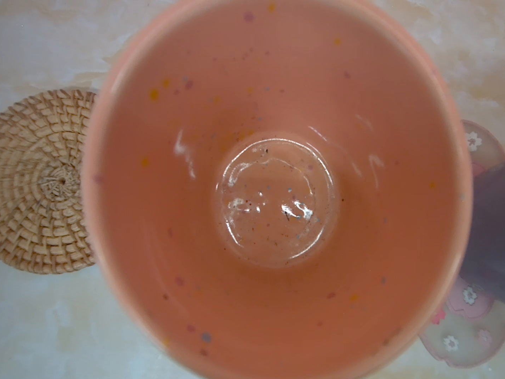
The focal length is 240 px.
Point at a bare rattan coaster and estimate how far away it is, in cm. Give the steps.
Pixel: (23, 203)
Edge pixels: (29, 97), (29, 271)
Size in the image = 271 − 97 = 174 px
Actual size ≈ 10.2 cm
Depth = focal length × actual size / size in the image = 240 × 10.2 / 174 = 14.1 cm
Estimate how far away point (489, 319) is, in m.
0.161
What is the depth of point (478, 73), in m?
0.189
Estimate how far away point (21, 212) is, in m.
0.145
